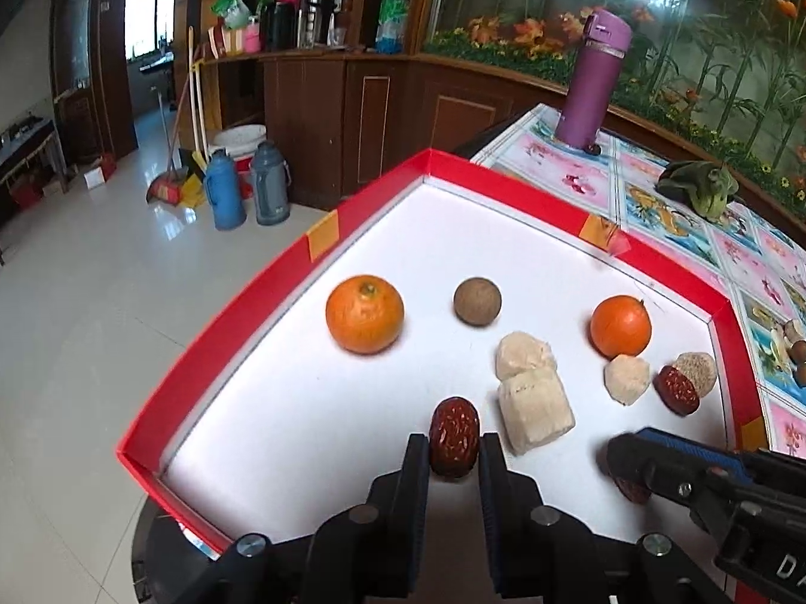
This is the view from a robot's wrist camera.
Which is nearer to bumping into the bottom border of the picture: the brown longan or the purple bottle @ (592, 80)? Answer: the brown longan
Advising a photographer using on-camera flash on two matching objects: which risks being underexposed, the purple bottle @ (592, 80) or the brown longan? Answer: the purple bottle
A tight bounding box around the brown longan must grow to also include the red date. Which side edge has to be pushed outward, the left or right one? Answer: right
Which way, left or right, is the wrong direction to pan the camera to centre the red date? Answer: left
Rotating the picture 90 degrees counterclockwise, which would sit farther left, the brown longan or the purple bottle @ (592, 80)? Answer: the purple bottle
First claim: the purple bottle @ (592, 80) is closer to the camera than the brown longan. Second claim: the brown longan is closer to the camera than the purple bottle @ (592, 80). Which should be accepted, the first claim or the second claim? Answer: the second claim
